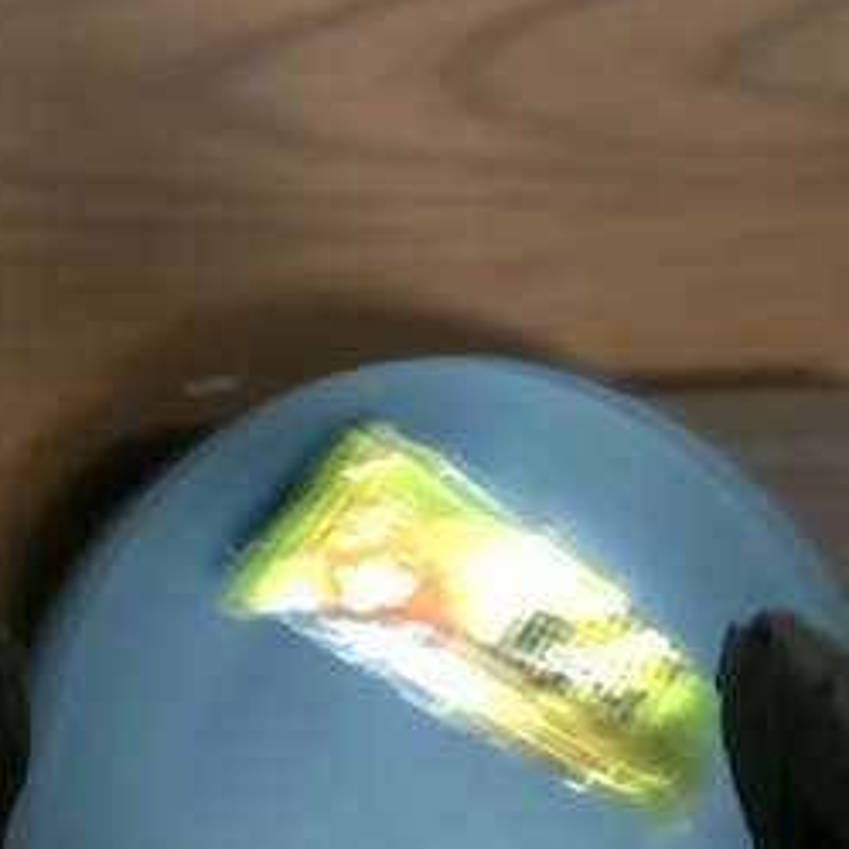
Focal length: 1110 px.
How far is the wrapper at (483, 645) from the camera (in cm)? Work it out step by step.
Actual size: about 5.4 cm
Endpoints: (447, 716), (540, 534)
Apparent size = sqrt((540 - 447)^2 + (716 - 534)^2) = 204 px
Distance = focal length * actual size / apparent size = 1110 * 5.4 / 204 = 29.4 cm
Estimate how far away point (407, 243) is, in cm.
35.1
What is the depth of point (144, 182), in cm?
33.7
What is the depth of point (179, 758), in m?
0.26
